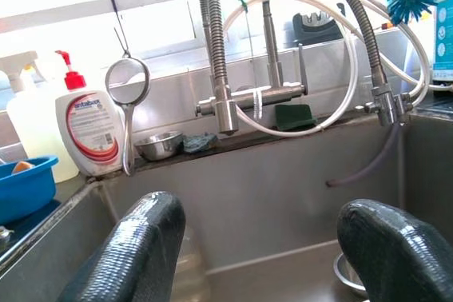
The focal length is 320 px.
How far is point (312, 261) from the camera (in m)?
0.574
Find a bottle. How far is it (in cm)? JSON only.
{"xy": [91, 126], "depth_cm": 49.6}
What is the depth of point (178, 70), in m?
0.547
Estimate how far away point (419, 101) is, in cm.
43.7
